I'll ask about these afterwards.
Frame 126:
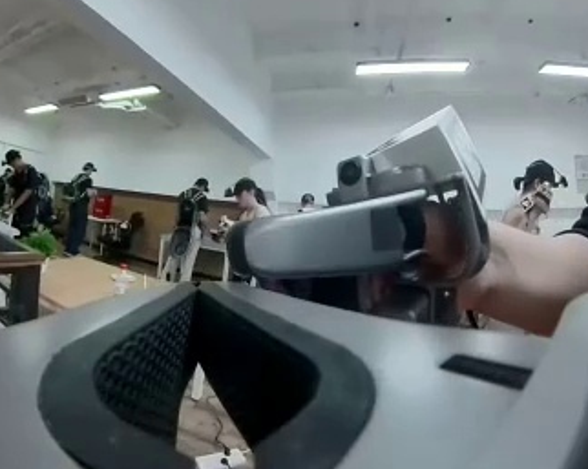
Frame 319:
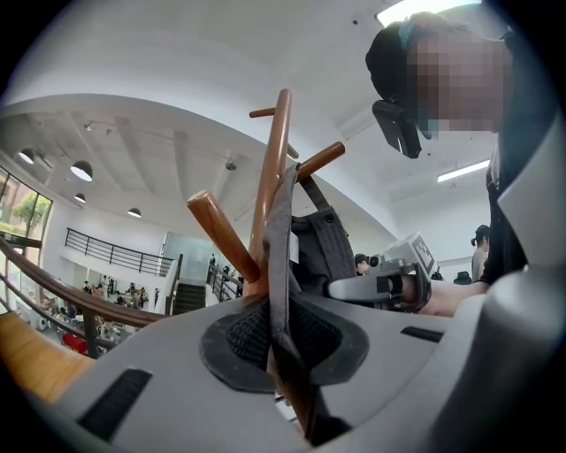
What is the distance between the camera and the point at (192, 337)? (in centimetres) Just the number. 4.5
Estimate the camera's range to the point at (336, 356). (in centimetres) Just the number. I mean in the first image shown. 7.2
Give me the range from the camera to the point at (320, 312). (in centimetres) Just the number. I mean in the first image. 9.4
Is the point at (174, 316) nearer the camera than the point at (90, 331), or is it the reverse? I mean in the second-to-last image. point at (90, 331)
